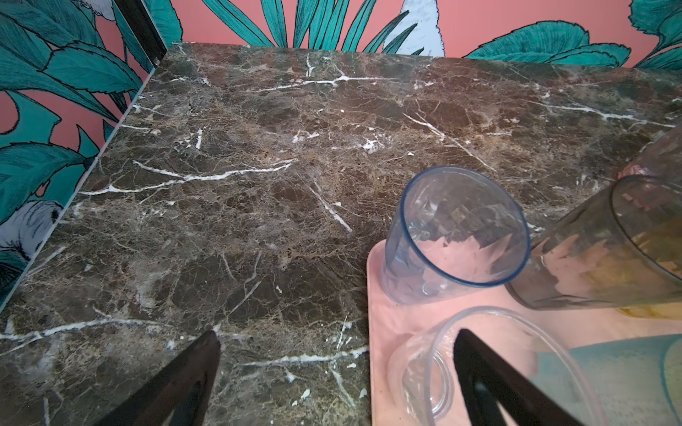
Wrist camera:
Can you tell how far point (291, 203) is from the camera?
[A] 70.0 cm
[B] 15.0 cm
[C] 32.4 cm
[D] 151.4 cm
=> C
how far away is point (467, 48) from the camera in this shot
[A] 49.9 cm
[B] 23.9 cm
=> A
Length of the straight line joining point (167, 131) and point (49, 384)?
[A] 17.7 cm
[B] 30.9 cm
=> B
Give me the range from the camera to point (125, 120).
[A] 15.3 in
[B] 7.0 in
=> A
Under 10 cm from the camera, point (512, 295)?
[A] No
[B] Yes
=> A
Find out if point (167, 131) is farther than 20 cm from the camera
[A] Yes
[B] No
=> A
